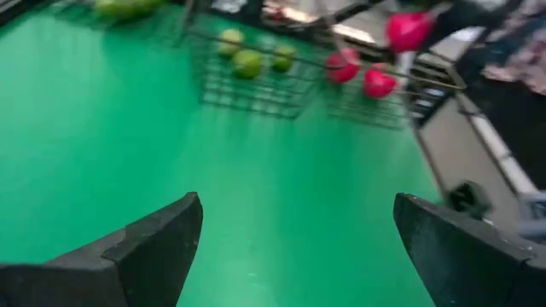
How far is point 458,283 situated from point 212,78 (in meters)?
0.47

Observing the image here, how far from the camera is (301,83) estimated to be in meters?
0.55

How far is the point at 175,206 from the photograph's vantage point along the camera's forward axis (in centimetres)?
9.0

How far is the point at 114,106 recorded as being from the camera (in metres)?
0.38

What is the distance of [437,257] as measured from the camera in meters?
0.08

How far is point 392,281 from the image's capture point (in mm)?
328

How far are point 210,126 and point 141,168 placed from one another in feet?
0.38

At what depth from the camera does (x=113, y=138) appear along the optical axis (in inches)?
13.58

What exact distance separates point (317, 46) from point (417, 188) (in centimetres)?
41.6

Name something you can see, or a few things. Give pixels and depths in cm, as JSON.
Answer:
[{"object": "fruit", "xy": [409, 30], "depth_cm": 40.8}]

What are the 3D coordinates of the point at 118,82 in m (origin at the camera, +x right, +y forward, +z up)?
(-0.234, 0.409, 0.110)

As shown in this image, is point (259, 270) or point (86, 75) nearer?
point (259, 270)

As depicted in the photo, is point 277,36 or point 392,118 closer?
point 392,118

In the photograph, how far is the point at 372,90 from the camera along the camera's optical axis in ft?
1.88

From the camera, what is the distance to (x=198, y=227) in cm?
10.1

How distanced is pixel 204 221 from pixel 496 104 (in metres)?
3.56

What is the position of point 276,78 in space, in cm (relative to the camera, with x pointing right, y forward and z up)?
(0.3, 53.8, 15.2)

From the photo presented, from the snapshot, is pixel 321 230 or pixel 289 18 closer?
pixel 321 230
